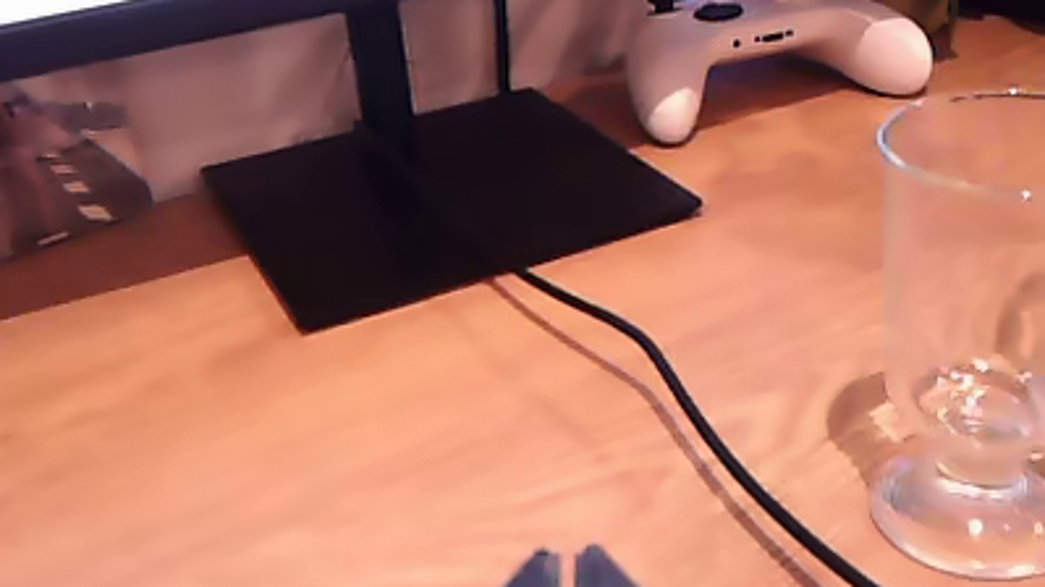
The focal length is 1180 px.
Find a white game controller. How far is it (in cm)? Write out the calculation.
Location: (878, 48)
Edges: (630, 77), (906, 18)
Span in pixels = √((906 − 630)² + (77 − 18)²) = 282 px
Physical span ≈ 14.1 cm
Depth = focal length × physical span / span in pixels = 1180 × 14.1 / 282 = 59.0 cm
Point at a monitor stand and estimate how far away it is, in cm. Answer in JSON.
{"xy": [522, 182], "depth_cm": 52.7}
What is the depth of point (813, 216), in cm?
48.9
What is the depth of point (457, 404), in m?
0.39
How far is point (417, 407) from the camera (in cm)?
38.7
